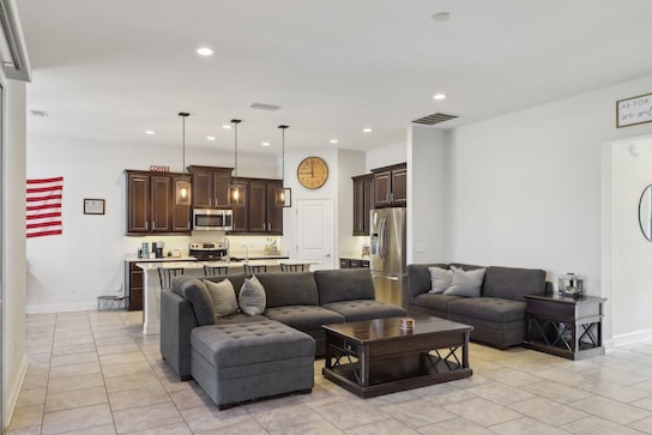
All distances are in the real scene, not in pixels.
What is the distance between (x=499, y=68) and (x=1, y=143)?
418 cm

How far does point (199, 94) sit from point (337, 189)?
13.6 ft

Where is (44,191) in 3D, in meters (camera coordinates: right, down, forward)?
(-4.63, -0.43, 7.89)

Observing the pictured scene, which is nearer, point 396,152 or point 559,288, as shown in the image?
point 559,288

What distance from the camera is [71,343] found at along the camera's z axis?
562 cm

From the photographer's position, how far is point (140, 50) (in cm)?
414

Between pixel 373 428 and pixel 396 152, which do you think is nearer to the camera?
pixel 373 428

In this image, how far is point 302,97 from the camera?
5.63 meters

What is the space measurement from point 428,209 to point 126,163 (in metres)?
5.27

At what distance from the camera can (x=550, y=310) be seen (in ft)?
17.3

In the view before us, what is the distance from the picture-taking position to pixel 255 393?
3.65 meters

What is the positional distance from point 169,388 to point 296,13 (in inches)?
124

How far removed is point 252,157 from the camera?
9697 millimetres

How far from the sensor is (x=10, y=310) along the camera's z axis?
3527 mm

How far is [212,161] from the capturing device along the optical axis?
9319 millimetres

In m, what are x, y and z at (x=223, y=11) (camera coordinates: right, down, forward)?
(-0.72, -1.46, 3.42)

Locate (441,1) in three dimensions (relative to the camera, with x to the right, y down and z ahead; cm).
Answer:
(78, -146, 330)

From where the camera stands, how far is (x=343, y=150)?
9.17 m

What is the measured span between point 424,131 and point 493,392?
421 centimetres

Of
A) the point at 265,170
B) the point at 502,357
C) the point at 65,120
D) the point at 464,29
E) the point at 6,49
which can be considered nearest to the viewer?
the point at 6,49

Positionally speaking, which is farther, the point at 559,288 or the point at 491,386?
the point at 559,288

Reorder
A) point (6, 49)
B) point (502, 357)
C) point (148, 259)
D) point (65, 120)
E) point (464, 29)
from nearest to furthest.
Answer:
point (6, 49), point (464, 29), point (502, 357), point (65, 120), point (148, 259)

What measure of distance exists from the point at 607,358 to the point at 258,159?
22.7 ft
